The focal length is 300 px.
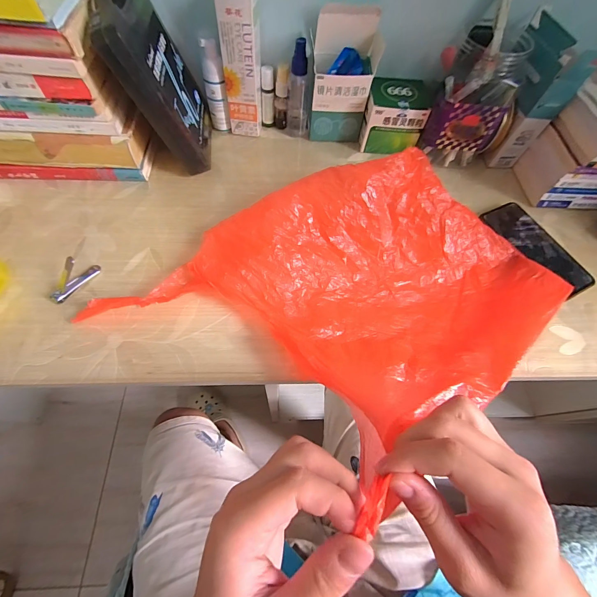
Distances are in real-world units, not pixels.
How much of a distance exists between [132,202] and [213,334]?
0.776 feet

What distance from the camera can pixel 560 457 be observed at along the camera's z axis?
3.011 ft

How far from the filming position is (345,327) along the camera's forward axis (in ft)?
1.09

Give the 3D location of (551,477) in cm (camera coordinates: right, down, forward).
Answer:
(79.2, 56.2, 93.9)

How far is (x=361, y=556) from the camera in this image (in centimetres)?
14.4

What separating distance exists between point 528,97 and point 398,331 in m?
0.38

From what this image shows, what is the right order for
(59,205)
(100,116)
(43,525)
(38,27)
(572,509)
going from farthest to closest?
(43,525) → (572,509) → (59,205) → (100,116) → (38,27)

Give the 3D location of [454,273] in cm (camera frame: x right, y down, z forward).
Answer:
(19.9, -3.2, 38.2)

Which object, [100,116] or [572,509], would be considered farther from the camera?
[572,509]

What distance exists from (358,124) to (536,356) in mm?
406

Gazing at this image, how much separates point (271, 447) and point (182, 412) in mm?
526

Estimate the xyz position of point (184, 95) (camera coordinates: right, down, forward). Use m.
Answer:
(-0.153, -0.273, 0.402)

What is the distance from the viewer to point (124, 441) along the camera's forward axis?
2.968 ft

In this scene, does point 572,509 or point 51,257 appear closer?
point 51,257

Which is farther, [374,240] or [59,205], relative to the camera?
[59,205]

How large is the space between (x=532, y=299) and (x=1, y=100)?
2.082 ft

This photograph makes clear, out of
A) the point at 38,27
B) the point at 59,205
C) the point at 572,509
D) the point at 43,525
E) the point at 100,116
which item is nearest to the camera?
the point at 38,27

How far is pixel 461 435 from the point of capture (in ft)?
0.58

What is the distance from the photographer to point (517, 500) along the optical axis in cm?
15.0

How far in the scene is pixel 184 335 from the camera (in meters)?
0.34

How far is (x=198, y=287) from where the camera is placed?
0.35 meters

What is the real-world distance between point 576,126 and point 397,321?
14.15 inches

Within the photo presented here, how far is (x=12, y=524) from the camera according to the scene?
843 mm
